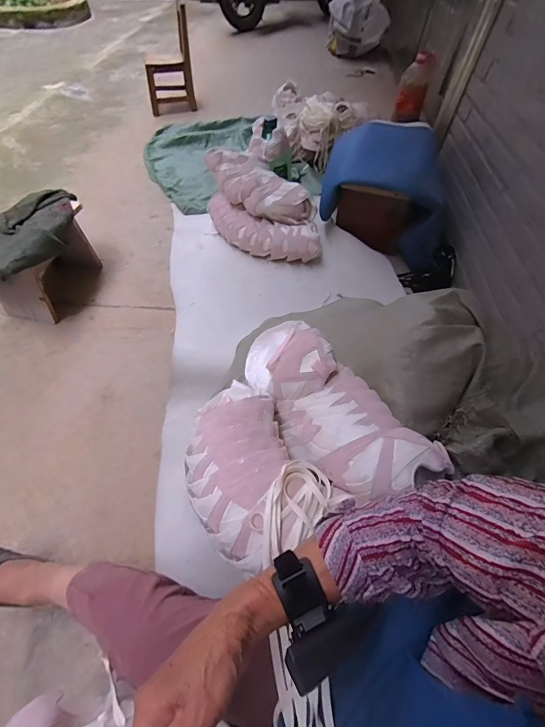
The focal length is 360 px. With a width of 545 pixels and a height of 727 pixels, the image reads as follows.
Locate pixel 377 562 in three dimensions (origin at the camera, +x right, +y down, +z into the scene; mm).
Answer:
(89, 168, 300)

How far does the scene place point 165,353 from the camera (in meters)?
1.057

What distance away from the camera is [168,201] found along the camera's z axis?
162.5cm

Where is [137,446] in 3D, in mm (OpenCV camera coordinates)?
(-339, 208, 889)

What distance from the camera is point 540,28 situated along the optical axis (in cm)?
101.6

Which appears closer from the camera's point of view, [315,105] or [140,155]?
[315,105]

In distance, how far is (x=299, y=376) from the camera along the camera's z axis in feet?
1.850

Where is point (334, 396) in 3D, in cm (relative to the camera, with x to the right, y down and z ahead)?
(9.6, 5.2, 55.3)

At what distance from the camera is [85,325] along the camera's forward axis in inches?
45.57

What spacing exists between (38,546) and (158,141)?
80.10 inches

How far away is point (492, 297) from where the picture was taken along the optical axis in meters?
1.064

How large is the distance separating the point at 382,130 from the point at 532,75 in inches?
29.19

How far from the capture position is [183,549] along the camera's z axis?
76.6 cm

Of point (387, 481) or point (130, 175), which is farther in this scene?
point (130, 175)

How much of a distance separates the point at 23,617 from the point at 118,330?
2.446 ft

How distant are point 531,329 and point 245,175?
1019 millimetres

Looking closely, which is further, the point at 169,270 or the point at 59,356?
the point at 169,270

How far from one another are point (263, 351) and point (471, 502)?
532mm

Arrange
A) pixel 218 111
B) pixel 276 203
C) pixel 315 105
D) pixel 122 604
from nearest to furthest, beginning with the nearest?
pixel 122 604 < pixel 276 203 < pixel 315 105 < pixel 218 111

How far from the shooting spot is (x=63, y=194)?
115.3 centimetres

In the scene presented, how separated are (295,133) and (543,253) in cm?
141.3

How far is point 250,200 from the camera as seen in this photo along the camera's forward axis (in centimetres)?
127.9

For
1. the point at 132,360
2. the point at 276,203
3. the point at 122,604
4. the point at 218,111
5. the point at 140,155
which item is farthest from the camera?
the point at 218,111
